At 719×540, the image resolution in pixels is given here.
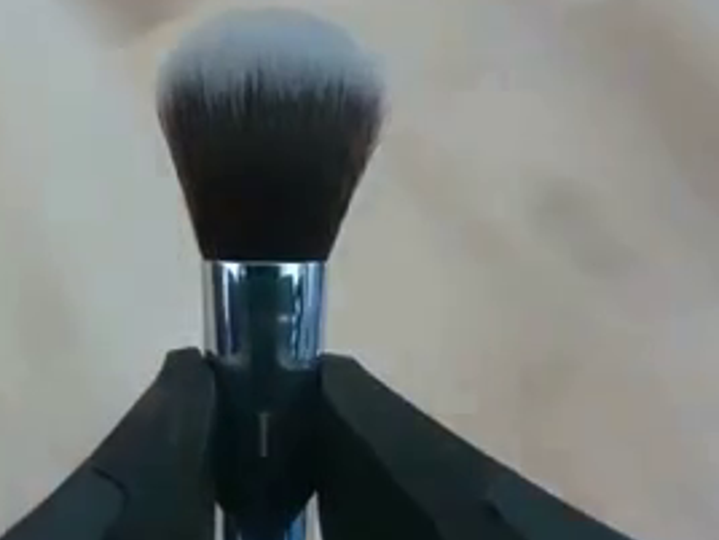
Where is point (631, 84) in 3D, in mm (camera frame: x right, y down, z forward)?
(74, -53, 263)

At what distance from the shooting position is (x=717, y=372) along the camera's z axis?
0.781 feet

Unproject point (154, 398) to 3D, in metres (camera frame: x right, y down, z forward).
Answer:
(-0.022, 0.014, 0.091)

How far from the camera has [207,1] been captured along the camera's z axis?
9.48 inches

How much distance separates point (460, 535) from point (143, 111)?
0.593ft

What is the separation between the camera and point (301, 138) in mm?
96

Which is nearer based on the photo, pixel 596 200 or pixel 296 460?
pixel 296 460

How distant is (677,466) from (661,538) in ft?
0.058

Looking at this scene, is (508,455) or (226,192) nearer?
(226,192)

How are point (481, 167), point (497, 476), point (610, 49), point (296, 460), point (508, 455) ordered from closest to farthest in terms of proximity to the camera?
point (497, 476) < point (296, 460) < point (508, 455) < point (481, 167) < point (610, 49)

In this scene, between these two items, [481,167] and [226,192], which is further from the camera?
[481,167]

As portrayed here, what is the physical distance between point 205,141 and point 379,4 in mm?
171

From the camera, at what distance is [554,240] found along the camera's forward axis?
240 mm

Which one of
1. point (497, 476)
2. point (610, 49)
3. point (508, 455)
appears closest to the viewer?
point (497, 476)

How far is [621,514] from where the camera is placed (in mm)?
219

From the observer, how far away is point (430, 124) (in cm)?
24.4

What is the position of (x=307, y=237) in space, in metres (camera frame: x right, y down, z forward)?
(-0.006, -0.004, 0.098)

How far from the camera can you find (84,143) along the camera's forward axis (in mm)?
217

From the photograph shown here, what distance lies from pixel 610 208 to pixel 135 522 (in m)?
0.204

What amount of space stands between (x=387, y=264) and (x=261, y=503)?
13.4 cm

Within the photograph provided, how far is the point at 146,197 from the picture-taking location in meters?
0.216

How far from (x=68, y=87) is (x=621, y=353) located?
156mm

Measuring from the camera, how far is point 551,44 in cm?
26.2
